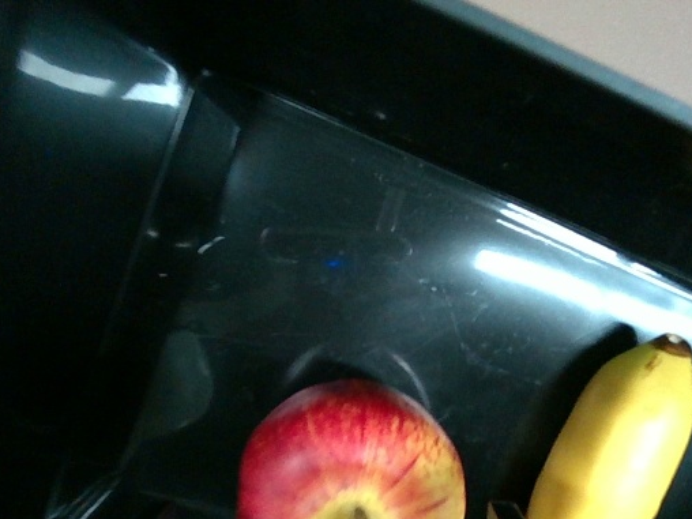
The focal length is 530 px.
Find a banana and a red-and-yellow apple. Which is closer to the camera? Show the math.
Banana: at (613, 463), depth ≈ 18.6 cm
Red-and-yellow apple: at (350, 497), depth ≈ 14.5 cm
Compare the depths: 14.5 < 18.6
Answer: red-and-yellow apple
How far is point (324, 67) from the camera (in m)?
0.151
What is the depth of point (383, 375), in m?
0.214
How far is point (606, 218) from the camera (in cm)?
18.2
